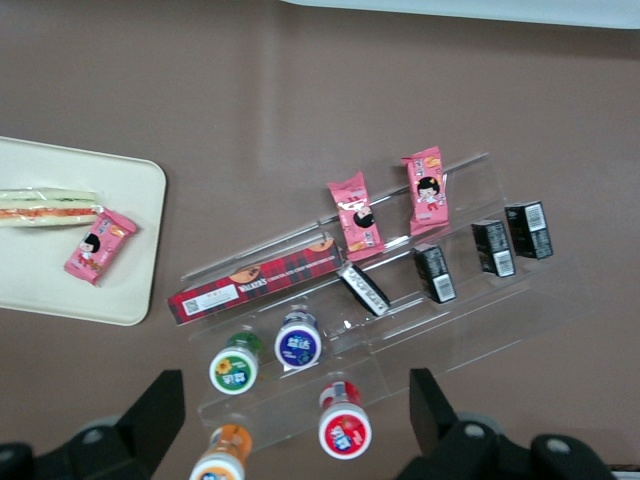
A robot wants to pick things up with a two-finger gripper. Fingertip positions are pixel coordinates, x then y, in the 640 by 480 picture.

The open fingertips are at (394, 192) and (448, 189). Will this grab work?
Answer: Yes

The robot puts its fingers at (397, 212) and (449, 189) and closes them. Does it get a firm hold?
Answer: Yes

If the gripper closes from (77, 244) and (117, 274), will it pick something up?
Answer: Yes

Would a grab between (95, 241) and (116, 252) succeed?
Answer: No

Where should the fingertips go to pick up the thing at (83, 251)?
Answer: [[82, 231], [130, 260]]

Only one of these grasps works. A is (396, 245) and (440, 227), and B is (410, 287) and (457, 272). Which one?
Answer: B

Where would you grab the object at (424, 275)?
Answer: [[405, 280], [456, 263]]

